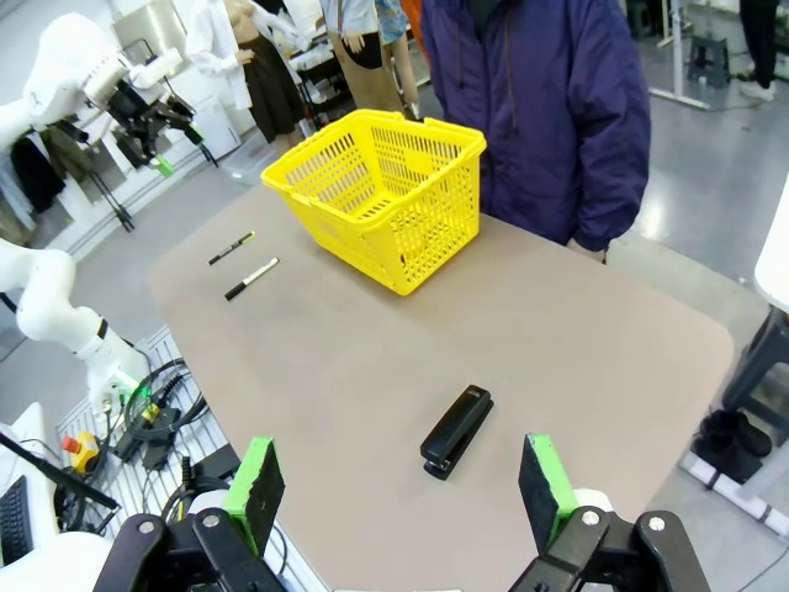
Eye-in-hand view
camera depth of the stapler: 0.503 m
